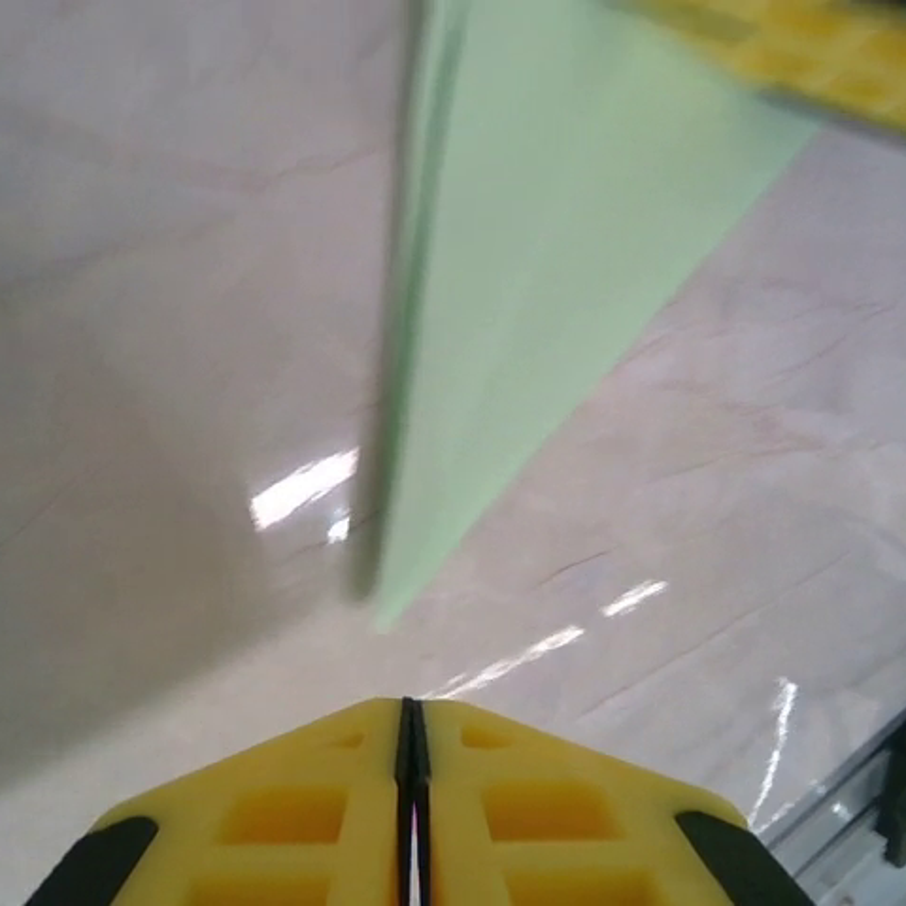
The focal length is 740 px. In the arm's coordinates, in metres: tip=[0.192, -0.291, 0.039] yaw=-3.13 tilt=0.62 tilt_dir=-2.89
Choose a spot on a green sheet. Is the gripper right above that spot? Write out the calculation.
Green sheet: at (587, 159)
Going straight down, the gripper lands at: (317, 645)
Error right in the picture ≈ 0.049 m
Error up in the picture ≈ 0.070 m
Picture right, in the arm's axes = (cos(yaw), sin(yaw)) = (cos(-3.13), sin(-3.13)) = (-1.000, -0.012)
Picture up, in the arm's axes = (-sin(yaw), cos(yaw)) = (0.012, -1.000)
Move = error right · picture right + error up · picture up = 0.049 · (-1.000, -0.012) + 0.070 · (0.012, -1.000) = (-0.048, -0.071) m
Goal = tip + move = (0.192, -0.291) + (-0.048, -0.071) = (0.144, -0.362) m
Length of the move = √((-0.048)² + (-0.071)²) = 0.086 m
Lined up (within 0.02 m)? 0.086 ≥ 0.02, so no
